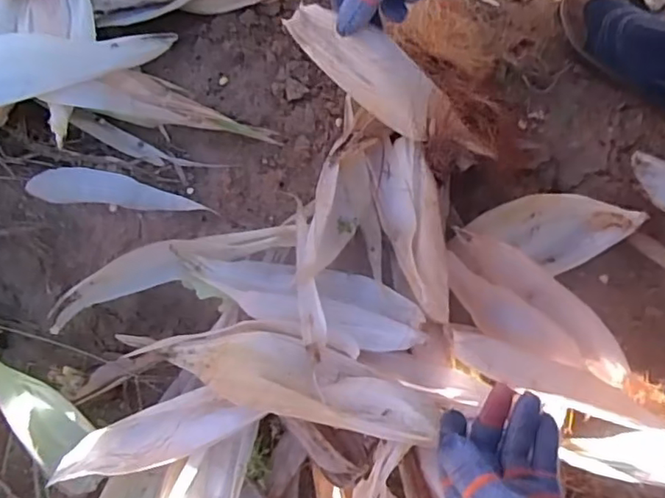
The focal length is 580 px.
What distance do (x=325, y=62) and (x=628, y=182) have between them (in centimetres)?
33.0

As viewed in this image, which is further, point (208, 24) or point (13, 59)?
point (208, 24)

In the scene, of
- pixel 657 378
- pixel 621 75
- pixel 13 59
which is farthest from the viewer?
pixel 621 75

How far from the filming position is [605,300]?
0.54 m

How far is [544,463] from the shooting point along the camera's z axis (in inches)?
15.36

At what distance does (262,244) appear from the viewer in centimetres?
53.0

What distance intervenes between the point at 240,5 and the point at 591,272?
44.2 cm

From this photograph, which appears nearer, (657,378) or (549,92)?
(657,378)

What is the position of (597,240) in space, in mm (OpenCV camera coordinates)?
(260, -8, 565)

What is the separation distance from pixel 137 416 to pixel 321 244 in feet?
0.71

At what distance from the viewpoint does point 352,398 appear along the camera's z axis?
47.1cm

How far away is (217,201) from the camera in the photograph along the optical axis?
0.56m

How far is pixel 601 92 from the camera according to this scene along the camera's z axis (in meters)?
0.62

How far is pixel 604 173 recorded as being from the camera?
59.0 centimetres

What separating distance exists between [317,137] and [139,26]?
0.21 m

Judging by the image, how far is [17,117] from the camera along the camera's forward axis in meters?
0.55

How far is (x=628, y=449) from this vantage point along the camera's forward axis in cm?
51.7

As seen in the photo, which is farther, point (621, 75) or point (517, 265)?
point (621, 75)

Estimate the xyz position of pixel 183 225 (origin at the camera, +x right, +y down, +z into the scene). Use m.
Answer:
(-0.143, -0.023, 0.555)

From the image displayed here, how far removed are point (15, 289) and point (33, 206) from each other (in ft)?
0.30

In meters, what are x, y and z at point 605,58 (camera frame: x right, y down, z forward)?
(0.285, -0.199, 0.603)

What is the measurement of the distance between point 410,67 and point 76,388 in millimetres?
395

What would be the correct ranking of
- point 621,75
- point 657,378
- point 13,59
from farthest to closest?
point 621,75 > point 657,378 > point 13,59
